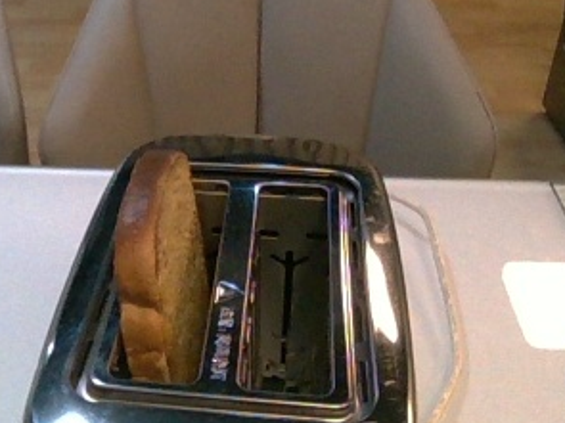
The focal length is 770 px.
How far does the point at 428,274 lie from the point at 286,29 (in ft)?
1.264

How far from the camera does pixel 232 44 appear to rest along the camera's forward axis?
91.6 cm

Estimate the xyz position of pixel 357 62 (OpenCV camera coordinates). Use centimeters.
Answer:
(8.6, -17.7, 91.0)

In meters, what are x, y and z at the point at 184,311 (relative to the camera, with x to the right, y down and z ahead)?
(-0.047, 0.047, 0.360)

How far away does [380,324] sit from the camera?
344 millimetres

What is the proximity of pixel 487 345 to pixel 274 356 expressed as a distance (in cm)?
25.9

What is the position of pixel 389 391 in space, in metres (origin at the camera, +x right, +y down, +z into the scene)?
(0.042, 0.071, 0.313)

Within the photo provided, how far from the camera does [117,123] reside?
859 millimetres

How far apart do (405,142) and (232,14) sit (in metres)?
0.254

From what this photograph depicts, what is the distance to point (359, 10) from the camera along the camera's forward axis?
0.897 m

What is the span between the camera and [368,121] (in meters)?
0.930

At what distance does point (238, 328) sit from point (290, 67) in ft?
2.082

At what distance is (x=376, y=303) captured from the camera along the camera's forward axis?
13.99 inches

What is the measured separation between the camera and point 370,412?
0.302m

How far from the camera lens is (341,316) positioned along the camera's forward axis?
345 mm

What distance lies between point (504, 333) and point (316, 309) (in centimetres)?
27.9

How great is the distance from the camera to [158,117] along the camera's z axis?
910 millimetres
